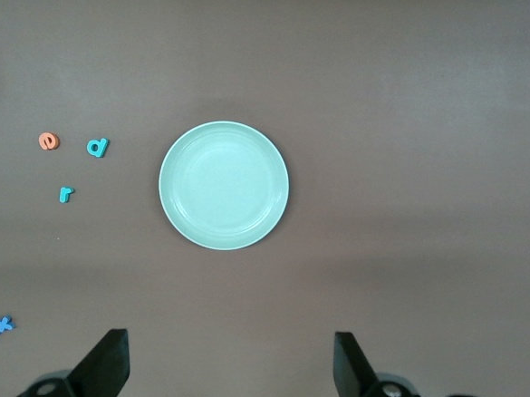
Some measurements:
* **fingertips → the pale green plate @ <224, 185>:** 16 in
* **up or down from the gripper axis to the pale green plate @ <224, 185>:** up
